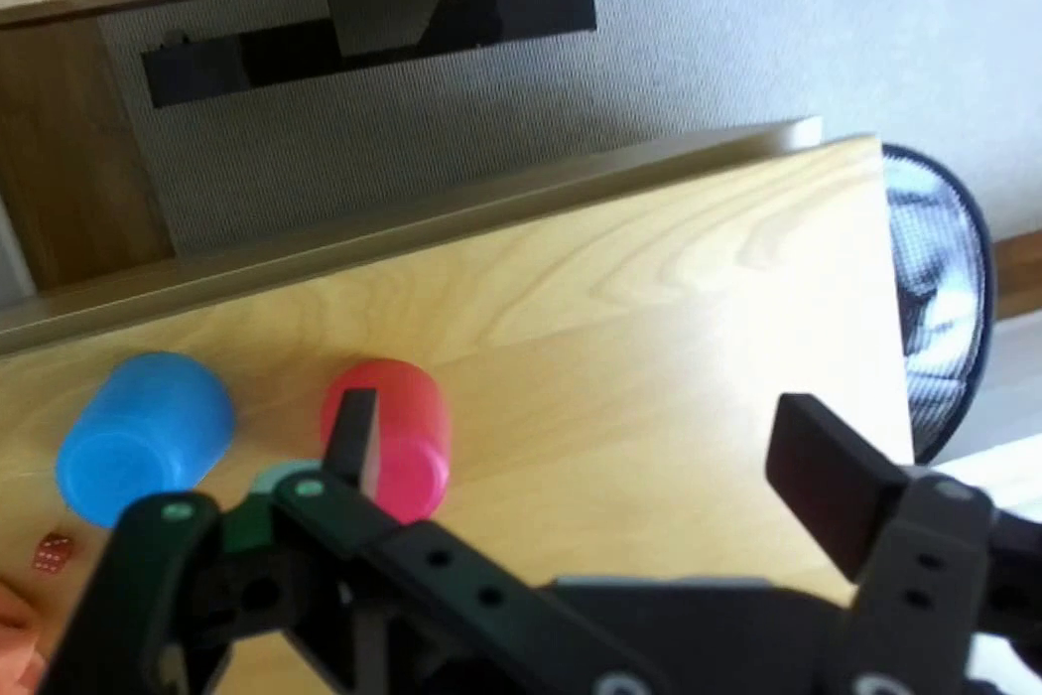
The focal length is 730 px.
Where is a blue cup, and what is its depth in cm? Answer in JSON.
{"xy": [150, 435], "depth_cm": 33.0}
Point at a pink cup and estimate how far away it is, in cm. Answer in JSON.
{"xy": [415, 430], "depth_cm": 34.9}
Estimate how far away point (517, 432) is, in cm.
43.7
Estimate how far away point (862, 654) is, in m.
0.073
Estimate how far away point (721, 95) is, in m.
1.158
